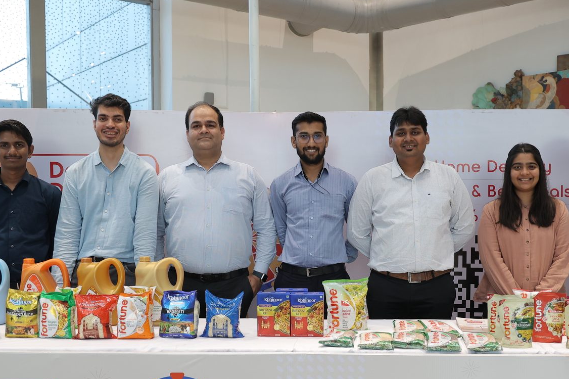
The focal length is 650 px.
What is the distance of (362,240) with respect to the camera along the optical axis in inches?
128

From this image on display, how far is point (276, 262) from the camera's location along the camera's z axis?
397cm

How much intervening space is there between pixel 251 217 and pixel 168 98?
5.14m

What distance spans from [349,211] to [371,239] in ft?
0.63

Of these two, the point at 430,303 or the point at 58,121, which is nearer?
the point at 430,303

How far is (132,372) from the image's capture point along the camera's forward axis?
87.3 inches

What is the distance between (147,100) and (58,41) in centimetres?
122

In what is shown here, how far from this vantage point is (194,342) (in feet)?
7.61

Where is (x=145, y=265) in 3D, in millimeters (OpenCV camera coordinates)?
(-542, 300, 2549)

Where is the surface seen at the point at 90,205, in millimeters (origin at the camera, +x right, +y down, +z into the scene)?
(-961, 83, 3268)

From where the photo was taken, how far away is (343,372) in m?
2.16

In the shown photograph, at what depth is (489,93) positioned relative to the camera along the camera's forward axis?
8.49 meters

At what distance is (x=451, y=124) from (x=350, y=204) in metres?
1.02

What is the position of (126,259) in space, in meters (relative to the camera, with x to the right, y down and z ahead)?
(-0.78, 0.35, 3.24)

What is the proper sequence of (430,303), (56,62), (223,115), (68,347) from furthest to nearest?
(56,62), (223,115), (430,303), (68,347)

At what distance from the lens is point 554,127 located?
3.84m

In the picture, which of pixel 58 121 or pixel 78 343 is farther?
pixel 58 121

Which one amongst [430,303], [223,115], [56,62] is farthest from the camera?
[56,62]

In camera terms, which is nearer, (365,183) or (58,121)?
(365,183)

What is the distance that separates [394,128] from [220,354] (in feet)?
5.00

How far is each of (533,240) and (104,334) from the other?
2.02 metres

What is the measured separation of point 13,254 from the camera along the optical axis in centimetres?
332

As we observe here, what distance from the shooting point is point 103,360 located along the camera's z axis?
2.23m
